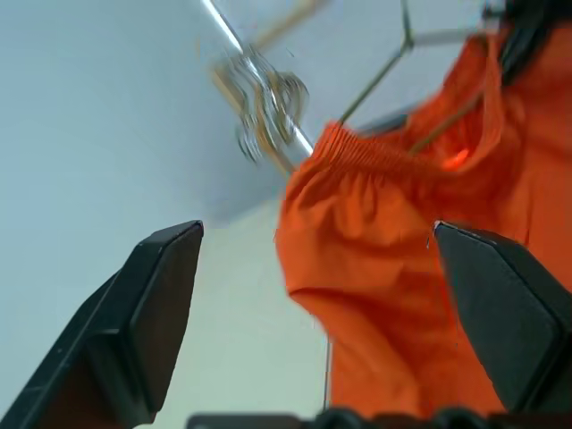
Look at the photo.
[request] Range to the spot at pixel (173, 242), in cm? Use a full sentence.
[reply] Seen from the camera, the spot at pixel (173, 242) lies at a depth of 8.2 cm.
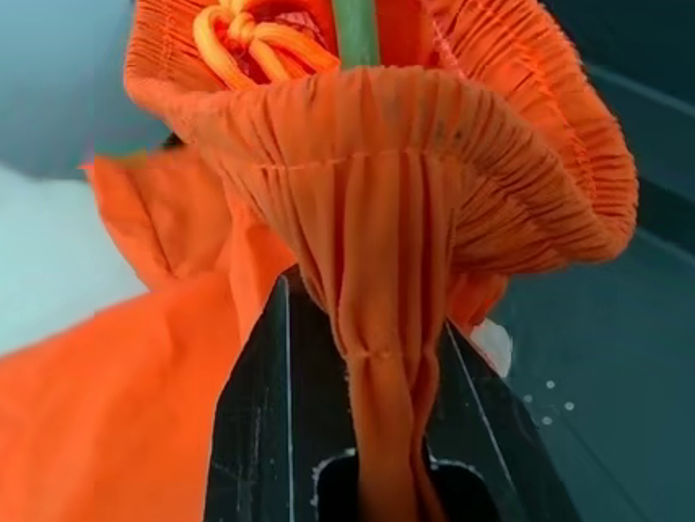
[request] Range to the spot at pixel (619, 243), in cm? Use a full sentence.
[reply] Seen from the camera, the spot at pixel (619, 243) lies at a depth of 8.6 cm.
